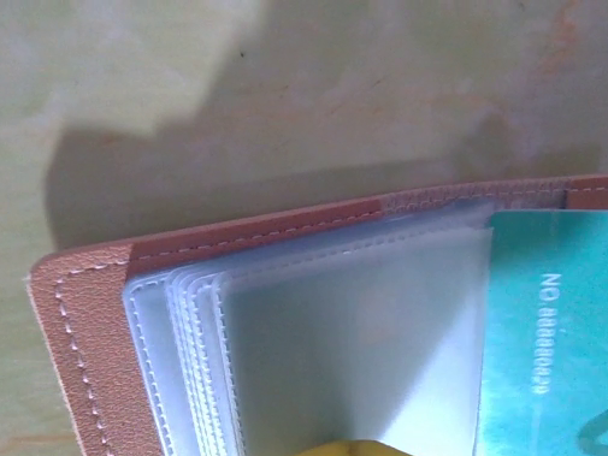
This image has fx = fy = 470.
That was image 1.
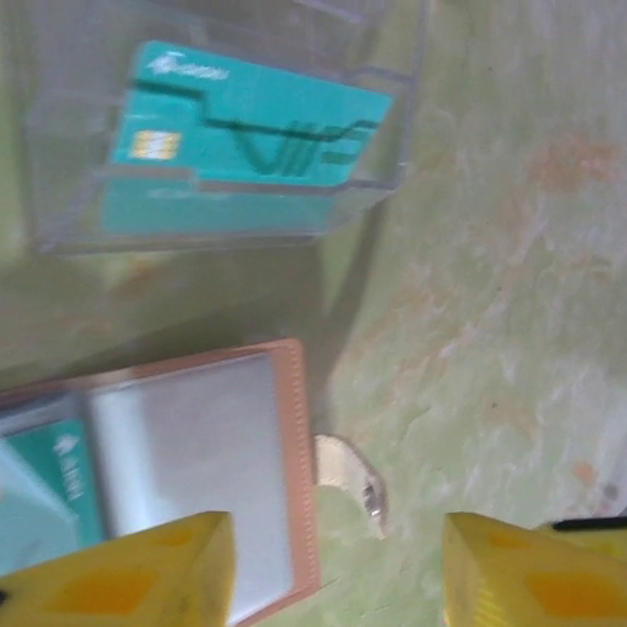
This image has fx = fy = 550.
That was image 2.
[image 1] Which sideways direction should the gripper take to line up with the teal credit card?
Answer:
Right.
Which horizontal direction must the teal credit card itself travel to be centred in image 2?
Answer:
Right.
